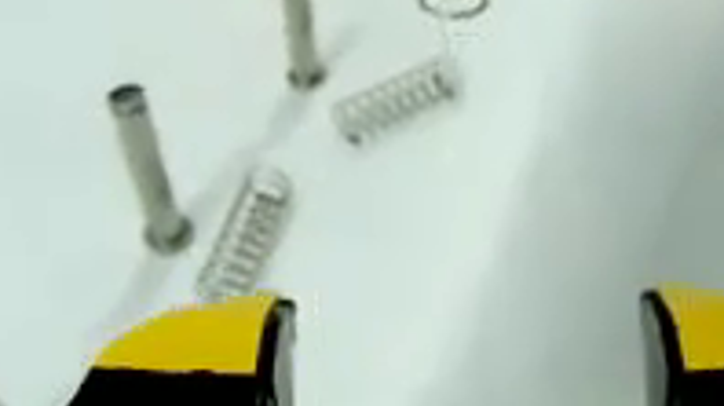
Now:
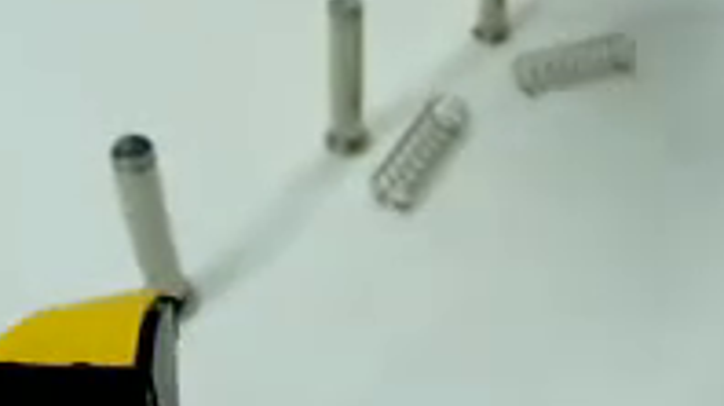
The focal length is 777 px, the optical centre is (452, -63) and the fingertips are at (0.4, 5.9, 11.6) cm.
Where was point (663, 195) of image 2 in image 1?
[515, 221]
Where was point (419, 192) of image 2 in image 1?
[258, 274]
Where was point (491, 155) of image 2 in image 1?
[324, 217]
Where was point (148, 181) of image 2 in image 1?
out of view
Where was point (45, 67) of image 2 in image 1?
out of view
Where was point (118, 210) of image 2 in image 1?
out of view
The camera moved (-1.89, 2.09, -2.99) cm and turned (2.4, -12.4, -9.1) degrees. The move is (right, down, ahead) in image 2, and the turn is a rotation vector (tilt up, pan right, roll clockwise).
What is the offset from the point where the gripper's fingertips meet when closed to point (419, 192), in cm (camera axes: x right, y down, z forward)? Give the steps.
Match in image 1: (258, 274)
Lens distortion: too large to triangulate
Depth by eye ≈ 25.0 cm
Right of the camera ≈ -1.1 cm
Down from the camera ≈ 8.5 cm
From the fingertips = (right, down, depth) − fingertips = (-1.1, 8.5, 25.0) − (0.4, 5.9, 11.6) = (-1.5, 2.6, 13.4) cm
Would the fingertips close on that exact spot? no
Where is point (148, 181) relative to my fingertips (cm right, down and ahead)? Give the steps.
Match in image 1: out of view, so can't triangulate
Depth by eye ≈ 17.0 cm
Right of the camera ≈ -7.3 cm
Down from the camera ≈ 5.9 cm
From the fingertips = (right, down, depth) − fingertips = (-7.3, 5.9, 17.0) − (0.4, 5.9, 11.6) = (-7.7, 0.0, 5.4) cm
Would the fingertips close on that exact spot? no
